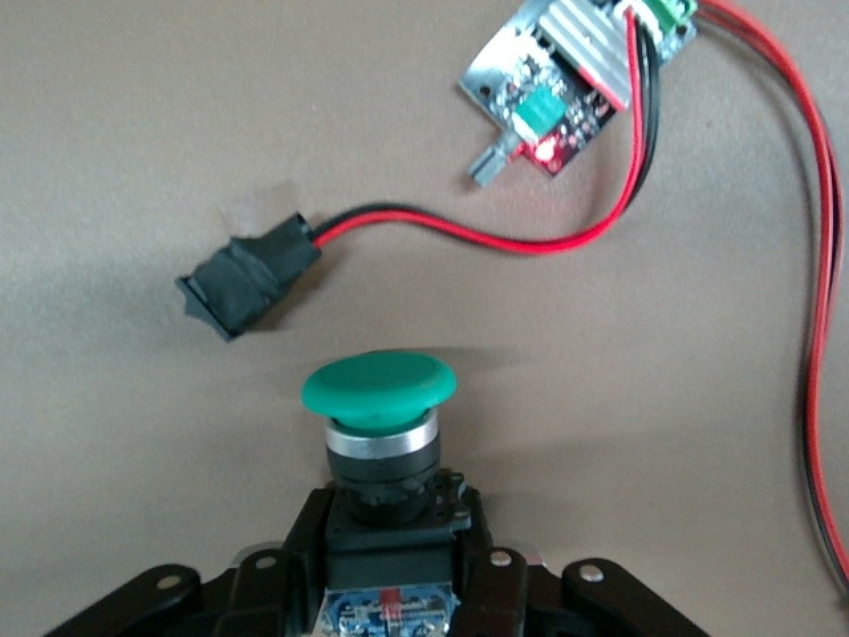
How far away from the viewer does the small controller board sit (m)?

0.12 meters

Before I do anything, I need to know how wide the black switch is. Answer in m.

0.02 meters

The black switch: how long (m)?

0.04 meters

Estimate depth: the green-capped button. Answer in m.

0.12 meters

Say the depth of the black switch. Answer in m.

0.13 meters

